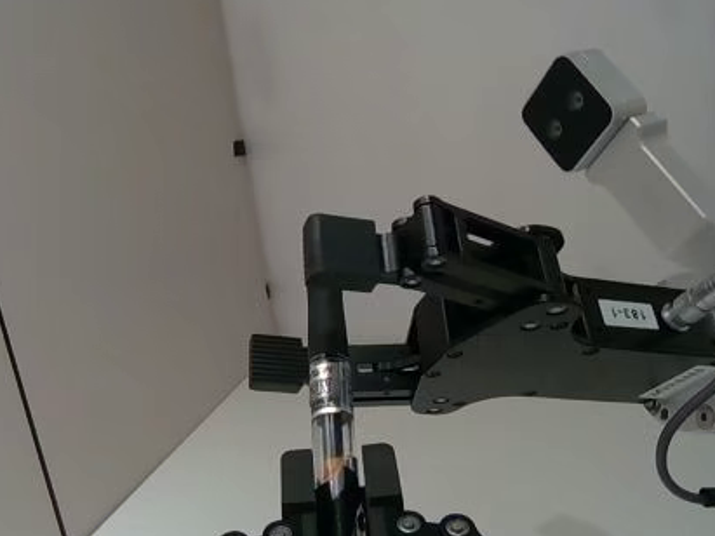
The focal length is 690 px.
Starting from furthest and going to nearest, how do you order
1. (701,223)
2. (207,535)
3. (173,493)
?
(173,493)
(207,535)
(701,223)

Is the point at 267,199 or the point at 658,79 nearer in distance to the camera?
the point at 658,79

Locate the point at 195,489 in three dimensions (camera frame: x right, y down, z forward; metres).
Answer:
(-0.138, 0.189, 0.583)

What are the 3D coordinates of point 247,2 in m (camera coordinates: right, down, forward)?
(-0.120, -0.291, 0.733)

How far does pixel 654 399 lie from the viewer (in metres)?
0.266

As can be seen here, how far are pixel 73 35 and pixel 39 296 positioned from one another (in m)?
0.210

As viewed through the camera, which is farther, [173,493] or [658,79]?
[658,79]

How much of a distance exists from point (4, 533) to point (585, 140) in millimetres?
443

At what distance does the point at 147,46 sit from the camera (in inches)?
24.32

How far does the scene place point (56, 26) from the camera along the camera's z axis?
511 millimetres

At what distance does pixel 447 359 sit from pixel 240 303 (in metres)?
0.586

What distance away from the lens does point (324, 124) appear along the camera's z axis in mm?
756

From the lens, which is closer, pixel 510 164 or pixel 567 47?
pixel 567 47

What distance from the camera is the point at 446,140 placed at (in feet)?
2.387

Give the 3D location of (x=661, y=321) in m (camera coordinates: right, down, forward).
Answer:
(0.101, 0.017, 0.234)

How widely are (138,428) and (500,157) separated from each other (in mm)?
444

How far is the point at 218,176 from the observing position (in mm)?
739

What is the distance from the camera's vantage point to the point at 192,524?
0.537 metres

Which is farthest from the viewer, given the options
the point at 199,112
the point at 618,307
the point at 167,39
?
the point at 199,112

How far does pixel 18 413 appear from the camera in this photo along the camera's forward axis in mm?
475

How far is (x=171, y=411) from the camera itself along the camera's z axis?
0.653 m

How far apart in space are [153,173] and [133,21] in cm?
13.8

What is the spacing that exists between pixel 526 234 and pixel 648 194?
0.451 feet
